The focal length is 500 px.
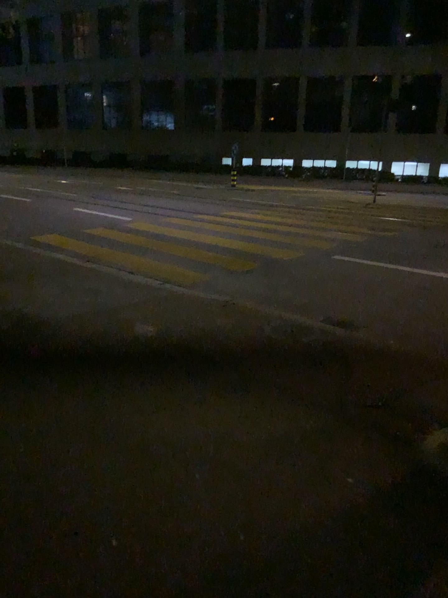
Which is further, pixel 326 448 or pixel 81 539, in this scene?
pixel 326 448

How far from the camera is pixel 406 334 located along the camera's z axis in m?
4.58

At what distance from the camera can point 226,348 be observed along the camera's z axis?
4164 mm

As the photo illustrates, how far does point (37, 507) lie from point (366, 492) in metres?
1.47

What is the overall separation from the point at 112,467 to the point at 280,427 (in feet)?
3.19

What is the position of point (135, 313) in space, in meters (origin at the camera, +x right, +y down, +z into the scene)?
(-0.88, 0.21, 4.98)

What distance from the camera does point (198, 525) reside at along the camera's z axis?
2.06 metres

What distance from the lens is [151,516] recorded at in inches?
83.0

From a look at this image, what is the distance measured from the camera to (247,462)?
250 cm

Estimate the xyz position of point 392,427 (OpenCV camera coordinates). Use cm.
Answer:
(97, 78, 285)

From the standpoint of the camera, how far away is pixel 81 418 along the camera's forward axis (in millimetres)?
2928

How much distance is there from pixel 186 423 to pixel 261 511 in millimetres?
863

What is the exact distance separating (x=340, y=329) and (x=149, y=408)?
2.28 meters

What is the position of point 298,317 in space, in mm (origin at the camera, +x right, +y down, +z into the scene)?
(763, 255, 4992)

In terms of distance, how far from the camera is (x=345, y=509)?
2162mm

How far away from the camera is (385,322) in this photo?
4934 mm

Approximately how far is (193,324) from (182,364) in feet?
2.93

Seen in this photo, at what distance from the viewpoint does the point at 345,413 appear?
302cm

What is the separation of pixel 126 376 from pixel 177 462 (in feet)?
3.98
